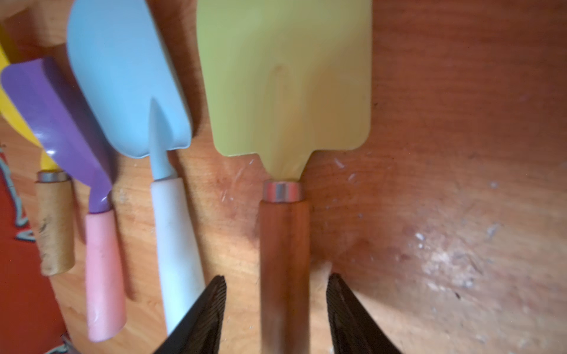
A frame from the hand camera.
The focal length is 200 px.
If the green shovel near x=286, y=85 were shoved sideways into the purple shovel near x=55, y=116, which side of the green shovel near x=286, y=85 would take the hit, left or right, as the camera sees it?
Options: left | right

left

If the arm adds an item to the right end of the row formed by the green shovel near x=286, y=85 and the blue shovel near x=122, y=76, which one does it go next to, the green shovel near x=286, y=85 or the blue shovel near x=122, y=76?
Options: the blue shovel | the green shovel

the green shovel

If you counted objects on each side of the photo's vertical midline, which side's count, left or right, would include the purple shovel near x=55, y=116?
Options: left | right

left

